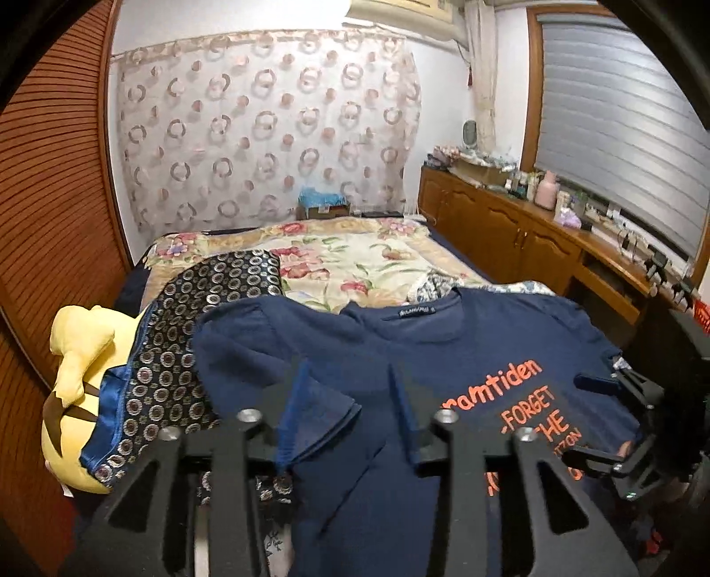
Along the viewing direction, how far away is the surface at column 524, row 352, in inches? 12.8 in.
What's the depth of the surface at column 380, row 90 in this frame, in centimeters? 156.2 cm.
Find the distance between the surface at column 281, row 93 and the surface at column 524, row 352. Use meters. 1.937 m.
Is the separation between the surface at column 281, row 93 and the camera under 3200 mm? Yes.
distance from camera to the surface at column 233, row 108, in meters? 1.368 m.
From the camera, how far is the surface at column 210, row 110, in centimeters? 131.2 cm.
